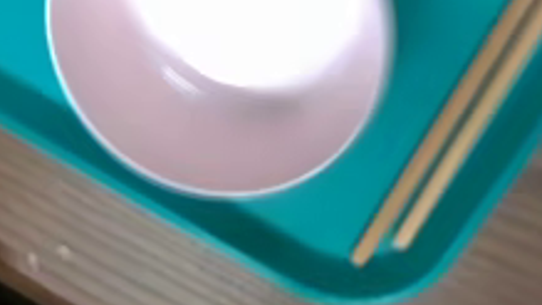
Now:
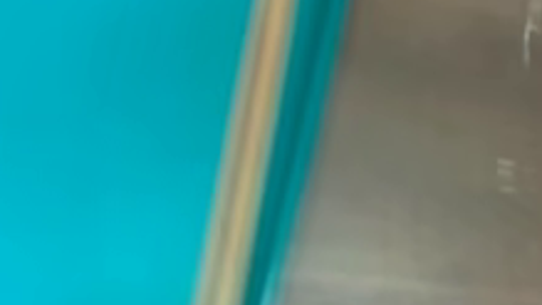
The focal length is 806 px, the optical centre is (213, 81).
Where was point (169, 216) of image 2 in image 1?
[412, 54]
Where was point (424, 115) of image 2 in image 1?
out of view
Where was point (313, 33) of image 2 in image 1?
out of view
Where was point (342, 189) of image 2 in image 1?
out of view
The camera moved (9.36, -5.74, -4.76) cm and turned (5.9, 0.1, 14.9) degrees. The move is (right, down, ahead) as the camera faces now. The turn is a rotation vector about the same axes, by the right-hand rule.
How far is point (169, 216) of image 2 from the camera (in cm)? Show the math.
In image 1: (412, 54)
Lens distortion: small
With the camera's turn undone = (412, 54) rotated by (-5.9, -0.1, -14.9) degrees = (407, 86)
Parallax in x = 407 - 169 = 238 px
Pixels from centre = 407 - 213 = 194 px
Depth = (focal length × move right - pixels from centre × move ahead) / parallax = (806 × 9.36 - 194 × (-4.76)) / 238 = (7544.16 - (-923.44)) / 238 = 8467.6 / 238 = 35.6 cm
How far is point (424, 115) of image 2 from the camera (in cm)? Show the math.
In image 1: out of view, so can't triangulate
Depth ≈ 31.9 cm
